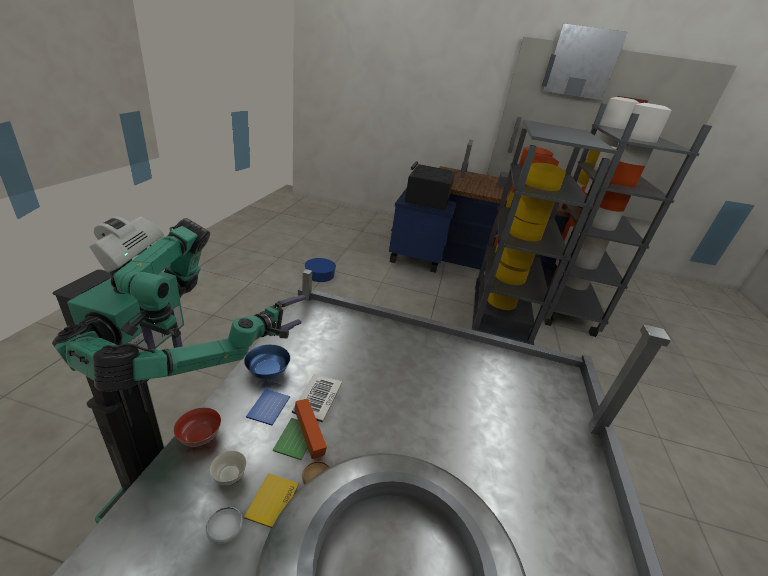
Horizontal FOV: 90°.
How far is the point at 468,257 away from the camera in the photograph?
4657mm

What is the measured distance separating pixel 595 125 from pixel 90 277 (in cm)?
413.9

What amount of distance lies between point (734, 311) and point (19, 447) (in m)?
6.73

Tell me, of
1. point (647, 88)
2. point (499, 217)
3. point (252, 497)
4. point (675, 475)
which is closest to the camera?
point (252, 497)

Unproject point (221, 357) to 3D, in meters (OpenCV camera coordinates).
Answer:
(-0.439, 0.188, 1.038)

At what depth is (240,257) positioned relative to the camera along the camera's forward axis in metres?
4.20

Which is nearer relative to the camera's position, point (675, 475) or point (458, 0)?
point (675, 475)

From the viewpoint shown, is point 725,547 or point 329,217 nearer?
point 725,547

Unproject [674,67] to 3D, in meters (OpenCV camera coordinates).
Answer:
(3.134, -2.379, 4.150)

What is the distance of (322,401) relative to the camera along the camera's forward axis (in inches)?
61.24

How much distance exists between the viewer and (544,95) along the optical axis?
456.2 centimetres

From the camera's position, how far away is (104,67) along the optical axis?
5502mm

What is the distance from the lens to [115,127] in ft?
19.32

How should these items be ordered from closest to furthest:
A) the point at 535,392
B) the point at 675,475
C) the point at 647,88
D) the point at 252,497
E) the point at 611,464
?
1. the point at 252,497
2. the point at 611,464
3. the point at 535,392
4. the point at 675,475
5. the point at 647,88

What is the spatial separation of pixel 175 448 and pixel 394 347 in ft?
3.31

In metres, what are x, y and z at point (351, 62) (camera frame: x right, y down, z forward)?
(-0.422, -2.926, 4.992)

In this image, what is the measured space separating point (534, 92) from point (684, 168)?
2239mm

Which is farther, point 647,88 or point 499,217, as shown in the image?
point 647,88

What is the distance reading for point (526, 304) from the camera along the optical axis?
351.8 cm

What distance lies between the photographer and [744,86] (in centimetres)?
416.0

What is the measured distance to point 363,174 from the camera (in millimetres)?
5668

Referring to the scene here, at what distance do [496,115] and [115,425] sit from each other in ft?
16.41

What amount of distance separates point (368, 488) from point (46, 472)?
1.93 metres
